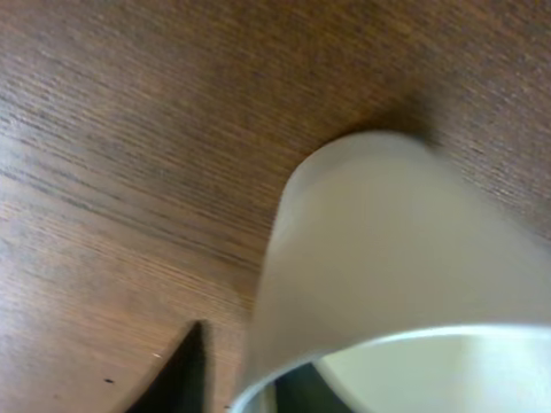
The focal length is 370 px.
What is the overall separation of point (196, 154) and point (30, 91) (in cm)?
5.9

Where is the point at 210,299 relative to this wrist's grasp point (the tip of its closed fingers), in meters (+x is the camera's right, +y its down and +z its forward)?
(-0.021, 0.010, 0.078)

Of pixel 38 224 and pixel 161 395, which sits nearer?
pixel 161 395

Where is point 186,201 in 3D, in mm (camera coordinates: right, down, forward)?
(-35, -2, 142)

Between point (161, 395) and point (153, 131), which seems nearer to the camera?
point (161, 395)

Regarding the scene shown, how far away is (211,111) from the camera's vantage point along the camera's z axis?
0.398ft

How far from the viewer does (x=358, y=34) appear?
10.8 centimetres

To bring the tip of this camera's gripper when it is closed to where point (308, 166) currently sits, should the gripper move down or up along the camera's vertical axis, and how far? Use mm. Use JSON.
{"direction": "up", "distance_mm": 47}

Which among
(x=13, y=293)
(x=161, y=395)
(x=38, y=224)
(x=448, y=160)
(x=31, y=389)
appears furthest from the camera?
(x=31, y=389)

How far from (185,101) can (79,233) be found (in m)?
0.078

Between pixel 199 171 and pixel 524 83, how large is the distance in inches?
4.12

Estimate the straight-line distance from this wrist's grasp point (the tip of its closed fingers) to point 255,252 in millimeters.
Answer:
63

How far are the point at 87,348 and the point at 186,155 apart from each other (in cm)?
14.1

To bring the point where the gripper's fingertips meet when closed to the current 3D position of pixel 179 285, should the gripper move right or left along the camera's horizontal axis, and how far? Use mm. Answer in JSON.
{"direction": "left", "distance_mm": 35}

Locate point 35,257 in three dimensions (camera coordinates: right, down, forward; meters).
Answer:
(-0.110, 0.023, 0.161)

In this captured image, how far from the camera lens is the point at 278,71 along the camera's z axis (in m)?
0.113

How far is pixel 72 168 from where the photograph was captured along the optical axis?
134 millimetres

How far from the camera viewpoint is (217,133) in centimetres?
12.5

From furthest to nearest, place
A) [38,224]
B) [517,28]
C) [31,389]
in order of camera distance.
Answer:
[31,389], [38,224], [517,28]

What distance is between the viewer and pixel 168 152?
0.426ft

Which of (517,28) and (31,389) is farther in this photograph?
(31,389)

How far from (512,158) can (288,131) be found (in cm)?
7.4

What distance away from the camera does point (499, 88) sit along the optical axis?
0.116 m

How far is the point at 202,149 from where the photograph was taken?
0.129 meters

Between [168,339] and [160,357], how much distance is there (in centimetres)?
1.9

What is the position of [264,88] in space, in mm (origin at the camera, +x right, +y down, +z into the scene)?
(-4, -37, 116)

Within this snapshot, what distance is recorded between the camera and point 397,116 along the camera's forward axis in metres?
0.121
